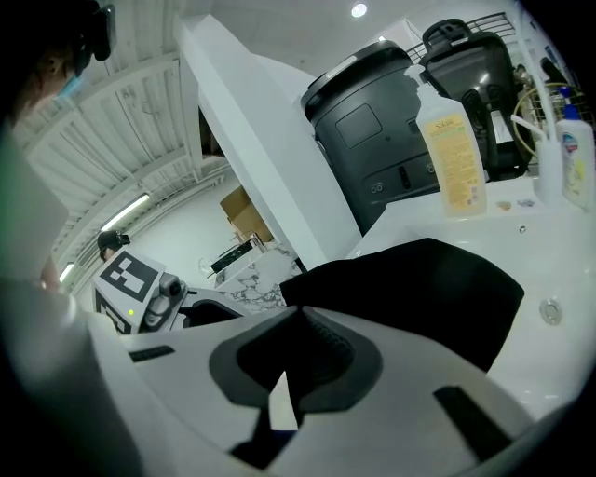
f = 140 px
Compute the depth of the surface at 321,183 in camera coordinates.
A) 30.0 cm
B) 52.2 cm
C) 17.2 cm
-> B
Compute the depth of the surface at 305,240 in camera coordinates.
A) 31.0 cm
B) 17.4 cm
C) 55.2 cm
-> C
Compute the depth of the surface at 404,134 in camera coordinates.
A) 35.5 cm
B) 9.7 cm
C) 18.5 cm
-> A
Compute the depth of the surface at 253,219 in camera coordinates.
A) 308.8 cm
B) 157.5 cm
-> B
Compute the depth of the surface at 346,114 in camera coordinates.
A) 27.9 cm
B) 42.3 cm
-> B
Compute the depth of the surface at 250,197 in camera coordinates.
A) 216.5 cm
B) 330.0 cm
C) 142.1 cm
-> C
